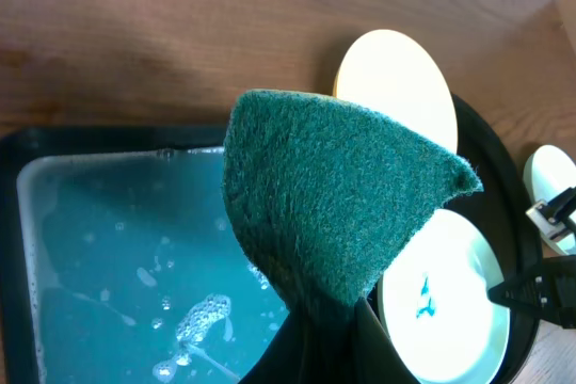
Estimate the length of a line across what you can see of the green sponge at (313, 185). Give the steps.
Actual span ≈ 5.3 cm
Endpoints: (243, 249), (388, 117)
Span in pixels = √((388 - 243)² + (249 - 117)²) = 196 px
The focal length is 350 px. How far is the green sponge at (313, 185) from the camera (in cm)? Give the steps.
Depth = focal length × actual span / span in pixels = 350 × 5.3 / 196 = 9.5 cm
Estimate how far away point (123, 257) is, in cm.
23.1
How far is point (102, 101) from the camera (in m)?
0.254
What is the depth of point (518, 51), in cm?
65.1
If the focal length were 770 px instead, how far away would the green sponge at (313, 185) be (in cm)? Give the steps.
Depth = focal length × actual span / span in pixels = 770 × 5.3 / 196 = 20.8 cm
